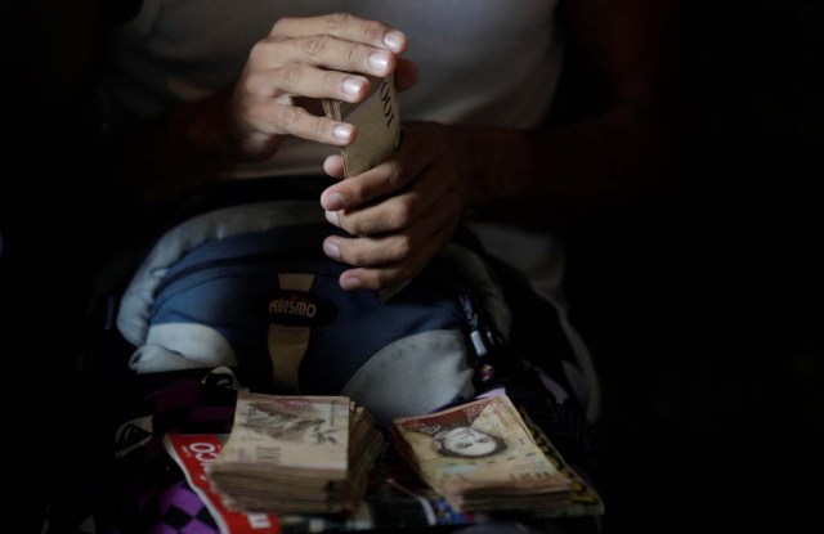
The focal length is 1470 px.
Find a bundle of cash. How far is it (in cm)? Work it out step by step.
Position in the image: (482, 458)
Endpoints: (392, 423), (571, 492)
Apparent size = sqrt((571 - 392)^2 + (492 - 423)^2) = 192 px
Physical size: about 14.5 cm
Depth = focal length * physical size / apparent size = 1470 * 14.5 / 192 = 111.0 cm
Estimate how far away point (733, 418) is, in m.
1.504
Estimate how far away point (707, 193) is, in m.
1.570
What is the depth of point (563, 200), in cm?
148.6
